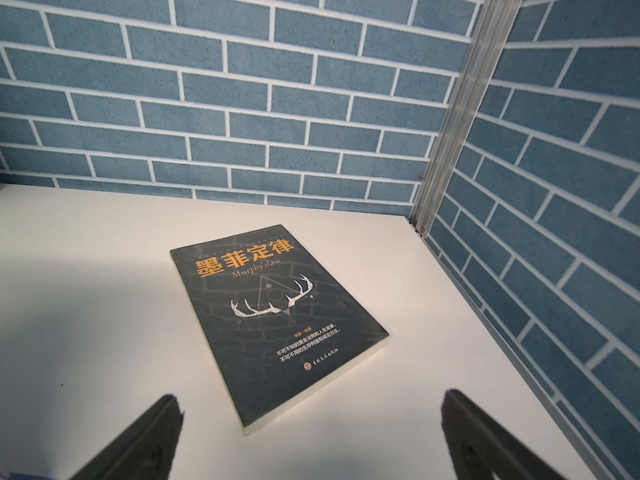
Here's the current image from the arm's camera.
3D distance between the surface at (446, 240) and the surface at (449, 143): 5.9 in
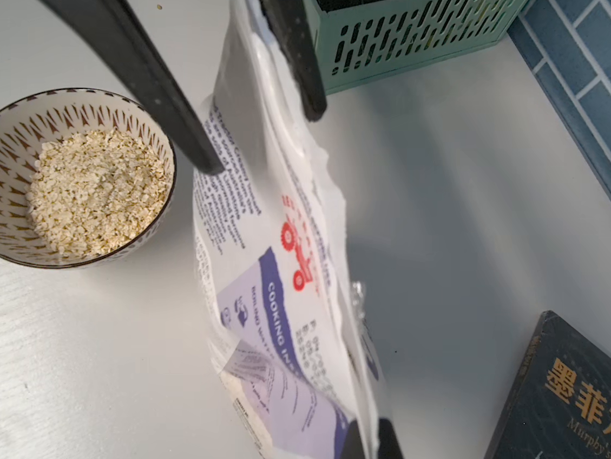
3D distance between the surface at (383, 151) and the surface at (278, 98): 11.0 in
